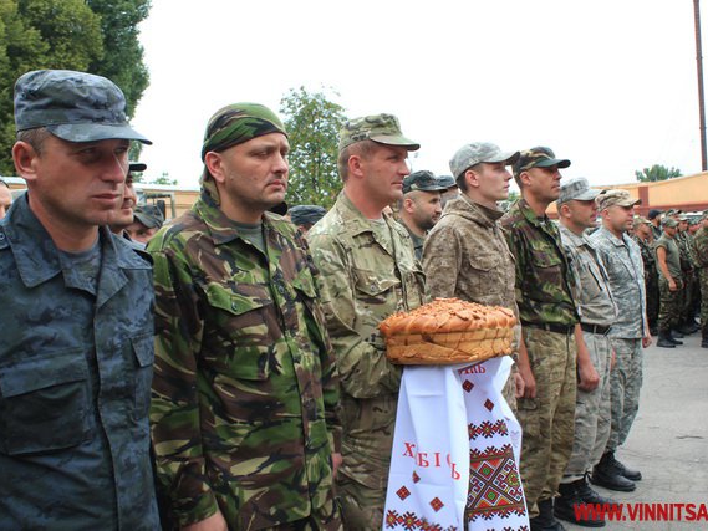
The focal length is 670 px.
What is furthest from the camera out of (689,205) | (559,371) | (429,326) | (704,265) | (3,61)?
(689,205)

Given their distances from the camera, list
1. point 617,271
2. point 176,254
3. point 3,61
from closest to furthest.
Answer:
point 176,254 < point 617,271 < point 3,61

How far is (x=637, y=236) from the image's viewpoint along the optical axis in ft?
48.0

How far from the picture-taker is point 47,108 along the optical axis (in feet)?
6.16

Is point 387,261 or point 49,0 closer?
point 387,261

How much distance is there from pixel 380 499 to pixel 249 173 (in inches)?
65.1

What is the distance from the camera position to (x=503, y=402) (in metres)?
3.31

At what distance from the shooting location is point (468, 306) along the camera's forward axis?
301cm

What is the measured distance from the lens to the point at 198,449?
229 centimetres

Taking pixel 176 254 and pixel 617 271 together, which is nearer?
pixel 176 254

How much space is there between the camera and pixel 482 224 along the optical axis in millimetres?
4242

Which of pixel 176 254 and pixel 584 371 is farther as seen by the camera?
pixel 584 371

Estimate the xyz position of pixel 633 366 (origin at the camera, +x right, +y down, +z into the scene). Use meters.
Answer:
(2.50, 0.90, 5.92)

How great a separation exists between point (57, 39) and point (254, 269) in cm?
2253

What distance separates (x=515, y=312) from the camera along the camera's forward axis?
435cm

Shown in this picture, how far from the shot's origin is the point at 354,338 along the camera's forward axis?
310cm

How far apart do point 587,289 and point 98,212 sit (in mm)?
4430

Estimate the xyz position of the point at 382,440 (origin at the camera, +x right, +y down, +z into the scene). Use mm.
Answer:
(137, 837, 3189)

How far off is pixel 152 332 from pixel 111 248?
0.29 m

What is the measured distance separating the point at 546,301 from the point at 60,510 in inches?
144

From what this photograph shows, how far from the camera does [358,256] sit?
326 cm

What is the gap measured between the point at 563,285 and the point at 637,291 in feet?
5.35

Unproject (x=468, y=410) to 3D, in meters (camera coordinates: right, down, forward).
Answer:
(0.58, 0.74, 3.40)
